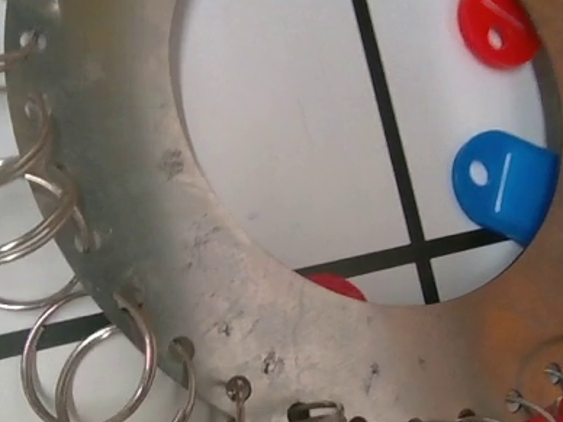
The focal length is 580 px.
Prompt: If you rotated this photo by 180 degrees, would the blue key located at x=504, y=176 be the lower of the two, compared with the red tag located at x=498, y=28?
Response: no

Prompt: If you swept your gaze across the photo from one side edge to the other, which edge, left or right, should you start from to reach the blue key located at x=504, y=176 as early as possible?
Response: right

